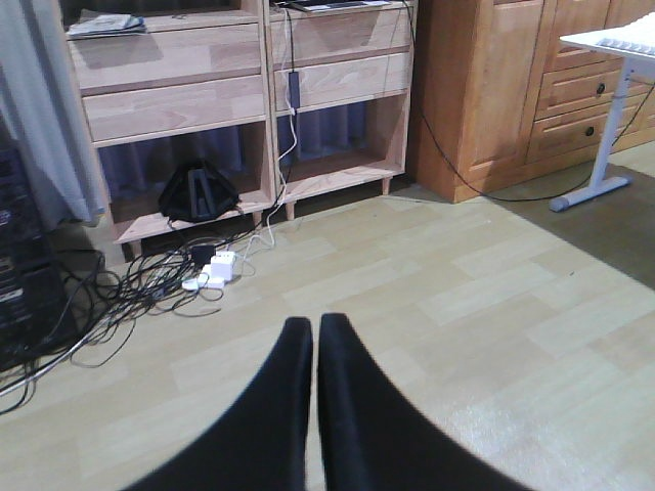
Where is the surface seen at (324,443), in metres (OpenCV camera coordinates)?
(0.002, 0.041, 0.095)

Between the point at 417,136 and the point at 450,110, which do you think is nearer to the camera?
the point at 450,110

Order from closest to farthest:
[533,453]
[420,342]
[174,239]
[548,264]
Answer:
[533,453]
[420,342]
[548,264]
[174,239]

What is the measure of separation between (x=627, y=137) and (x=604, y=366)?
1621mm

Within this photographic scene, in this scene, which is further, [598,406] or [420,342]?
[420,342]

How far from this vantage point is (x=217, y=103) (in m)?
1.629

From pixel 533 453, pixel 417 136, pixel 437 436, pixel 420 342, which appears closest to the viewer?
pixel 437 436

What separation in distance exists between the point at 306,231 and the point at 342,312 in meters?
0.493

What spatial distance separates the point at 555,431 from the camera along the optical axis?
3.753 ft

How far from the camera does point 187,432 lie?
1170mm

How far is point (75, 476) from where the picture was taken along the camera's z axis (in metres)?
1.083

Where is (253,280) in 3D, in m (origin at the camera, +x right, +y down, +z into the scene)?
(-0.206, 0.186, 1.671)

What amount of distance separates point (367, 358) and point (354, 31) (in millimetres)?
1774

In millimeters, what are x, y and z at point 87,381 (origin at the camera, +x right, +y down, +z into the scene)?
(-587, 402, 1312)

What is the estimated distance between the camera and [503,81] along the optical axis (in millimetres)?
1915

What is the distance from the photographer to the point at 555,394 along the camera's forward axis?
1.233 m

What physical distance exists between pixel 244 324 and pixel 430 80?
3.941 feet

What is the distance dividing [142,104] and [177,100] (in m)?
0.104

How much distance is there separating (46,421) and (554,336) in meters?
1.323

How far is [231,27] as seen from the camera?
1537 mm

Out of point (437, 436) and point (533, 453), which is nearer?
point (437, 436)

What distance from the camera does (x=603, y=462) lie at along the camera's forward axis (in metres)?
1.070

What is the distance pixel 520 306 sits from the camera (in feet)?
4.996
